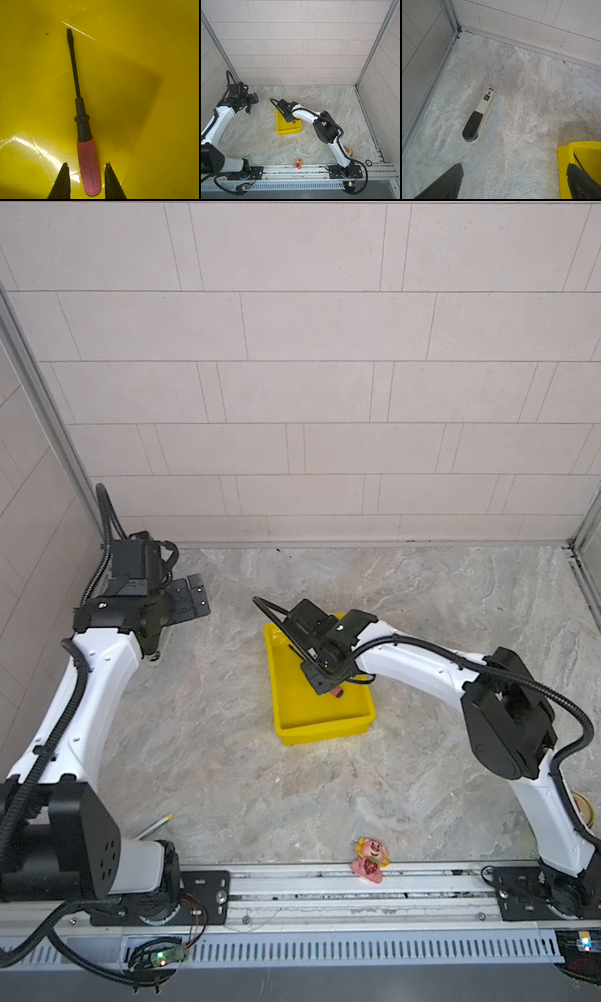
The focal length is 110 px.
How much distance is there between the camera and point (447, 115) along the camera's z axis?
0.326 meters

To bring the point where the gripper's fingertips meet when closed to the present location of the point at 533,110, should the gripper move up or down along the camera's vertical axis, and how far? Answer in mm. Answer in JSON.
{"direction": "up", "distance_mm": 23}

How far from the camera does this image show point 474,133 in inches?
10.04

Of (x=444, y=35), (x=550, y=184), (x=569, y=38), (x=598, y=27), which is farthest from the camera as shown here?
(x=444, y=35)

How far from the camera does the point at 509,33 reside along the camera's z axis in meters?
0.415

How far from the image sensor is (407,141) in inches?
12.34

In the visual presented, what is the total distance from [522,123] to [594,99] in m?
0.271

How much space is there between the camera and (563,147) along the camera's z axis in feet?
0.873

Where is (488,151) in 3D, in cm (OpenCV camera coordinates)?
(-3.2, 12.8, 29.5)

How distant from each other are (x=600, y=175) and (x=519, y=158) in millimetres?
235

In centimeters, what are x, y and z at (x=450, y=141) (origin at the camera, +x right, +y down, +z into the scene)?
(-12.7, 10.2, 30.4)

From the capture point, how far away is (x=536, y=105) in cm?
33.8

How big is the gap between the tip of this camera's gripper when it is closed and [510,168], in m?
0.222

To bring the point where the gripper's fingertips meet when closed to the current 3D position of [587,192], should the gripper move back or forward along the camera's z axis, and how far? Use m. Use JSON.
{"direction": "back", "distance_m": 0.031}

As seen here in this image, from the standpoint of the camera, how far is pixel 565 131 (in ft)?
1.025

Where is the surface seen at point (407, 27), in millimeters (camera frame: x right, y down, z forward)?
(-217, -157, 300)

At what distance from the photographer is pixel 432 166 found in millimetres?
286

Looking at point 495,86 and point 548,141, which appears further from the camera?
point 495,86

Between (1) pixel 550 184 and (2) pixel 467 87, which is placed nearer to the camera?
(1) pixel 550 184

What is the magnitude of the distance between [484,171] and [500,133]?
9.3 cm

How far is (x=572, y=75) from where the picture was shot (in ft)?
1.234

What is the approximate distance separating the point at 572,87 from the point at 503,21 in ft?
1.037

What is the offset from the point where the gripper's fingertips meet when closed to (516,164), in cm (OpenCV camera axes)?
(2.8, 10.5, 19.4)

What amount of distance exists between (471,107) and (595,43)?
451 millimetres

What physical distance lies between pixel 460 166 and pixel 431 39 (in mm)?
398

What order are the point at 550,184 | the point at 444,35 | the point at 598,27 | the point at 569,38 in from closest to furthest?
the point at 550,184
the point at 598,27
the point at 569,38
the point at 444,35
